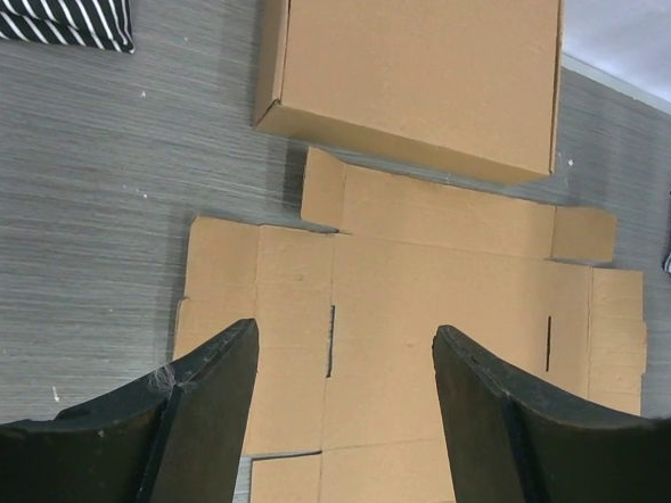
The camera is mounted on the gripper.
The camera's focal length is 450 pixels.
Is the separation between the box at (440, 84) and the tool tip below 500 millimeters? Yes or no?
yes
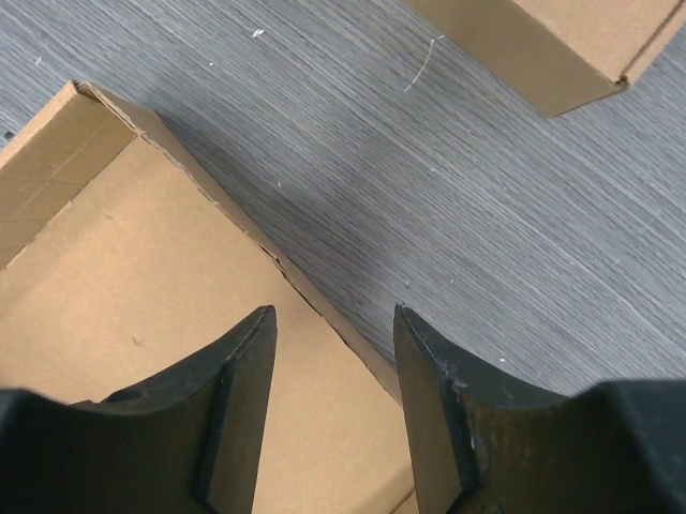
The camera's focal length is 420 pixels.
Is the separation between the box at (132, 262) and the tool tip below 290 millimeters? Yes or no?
yes
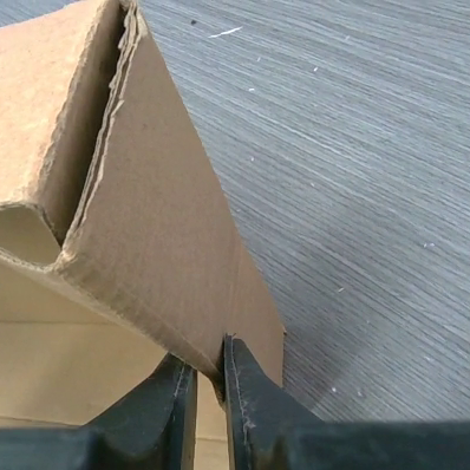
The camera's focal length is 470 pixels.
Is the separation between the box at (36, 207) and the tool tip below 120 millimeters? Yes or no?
yes
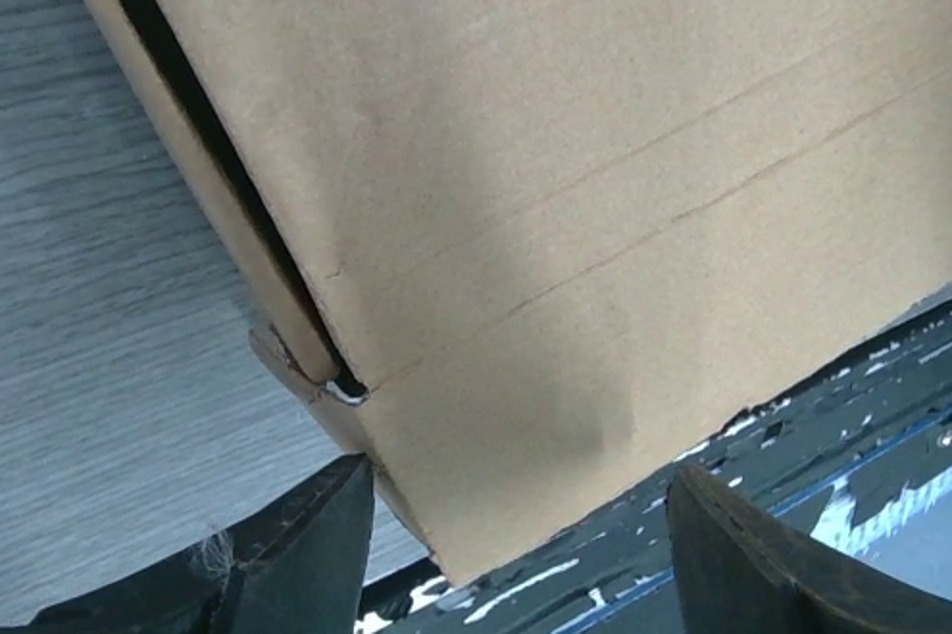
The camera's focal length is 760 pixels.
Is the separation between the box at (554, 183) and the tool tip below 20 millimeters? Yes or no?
no
